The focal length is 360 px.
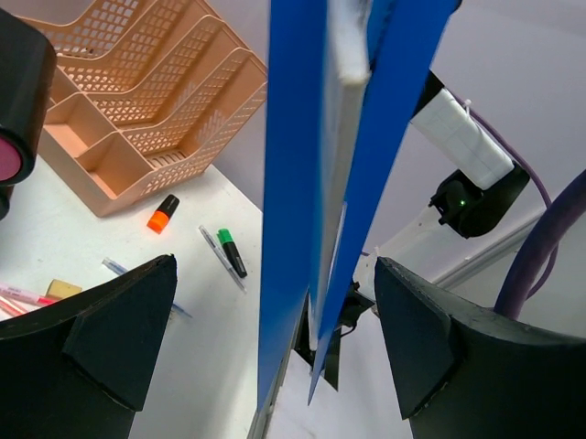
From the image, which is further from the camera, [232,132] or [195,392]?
[232,132]

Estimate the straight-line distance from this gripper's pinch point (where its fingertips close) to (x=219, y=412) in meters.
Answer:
0.40

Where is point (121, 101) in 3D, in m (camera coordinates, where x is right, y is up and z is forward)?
(-0.299, 0.222, 0.648)

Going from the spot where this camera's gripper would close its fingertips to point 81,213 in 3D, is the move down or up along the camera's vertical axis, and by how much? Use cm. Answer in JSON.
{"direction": "up", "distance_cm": 3.0}

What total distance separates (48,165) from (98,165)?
0.07 m

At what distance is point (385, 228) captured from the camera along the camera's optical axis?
92.6 cm

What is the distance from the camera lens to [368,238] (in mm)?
943

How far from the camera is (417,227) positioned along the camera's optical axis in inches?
23.77

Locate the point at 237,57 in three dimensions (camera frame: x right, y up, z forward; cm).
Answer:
(-9.2, 31.6, 68.1)

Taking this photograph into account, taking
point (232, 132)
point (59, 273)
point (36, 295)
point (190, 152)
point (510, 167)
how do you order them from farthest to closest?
point (190, 152), point (232, 132), point (510, 167), point (59, 273), point (36, 295)

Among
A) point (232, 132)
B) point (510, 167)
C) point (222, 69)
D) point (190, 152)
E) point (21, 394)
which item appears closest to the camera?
point (21, 394)

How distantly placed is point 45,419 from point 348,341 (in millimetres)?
788

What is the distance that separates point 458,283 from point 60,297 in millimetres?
918

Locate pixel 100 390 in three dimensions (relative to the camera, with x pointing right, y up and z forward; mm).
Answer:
(-48, -43, 91)

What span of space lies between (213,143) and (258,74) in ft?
0.54

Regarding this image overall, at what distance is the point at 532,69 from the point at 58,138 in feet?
2.93

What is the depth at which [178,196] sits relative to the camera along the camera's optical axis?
70.2cm

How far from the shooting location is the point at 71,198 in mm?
516

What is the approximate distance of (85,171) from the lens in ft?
1.67

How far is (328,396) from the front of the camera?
63.1 cm

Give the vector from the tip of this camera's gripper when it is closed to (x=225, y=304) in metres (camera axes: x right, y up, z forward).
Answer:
(-0.096, -0.119, 0.454)

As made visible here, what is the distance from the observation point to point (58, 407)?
0.246 ft

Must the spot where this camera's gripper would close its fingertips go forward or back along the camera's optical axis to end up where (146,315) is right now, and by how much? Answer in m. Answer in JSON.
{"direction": "back", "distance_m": 0.031}

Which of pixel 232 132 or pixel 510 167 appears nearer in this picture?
pixel 510 167

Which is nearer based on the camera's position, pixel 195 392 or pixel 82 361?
pixel 82 361

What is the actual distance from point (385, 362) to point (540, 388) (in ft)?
2.92

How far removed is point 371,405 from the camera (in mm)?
707
